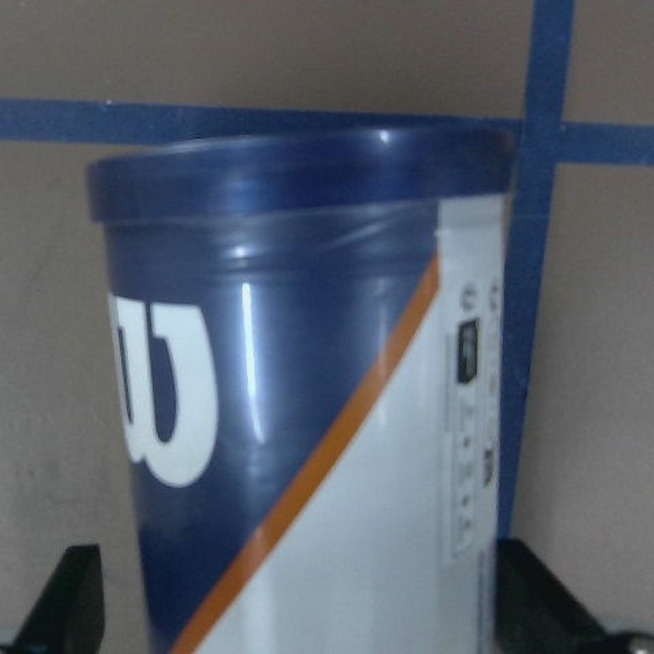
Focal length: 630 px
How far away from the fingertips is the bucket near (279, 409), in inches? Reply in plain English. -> The gap between the jaw tips and the bucket near (279, 409) is about 3.2 in.
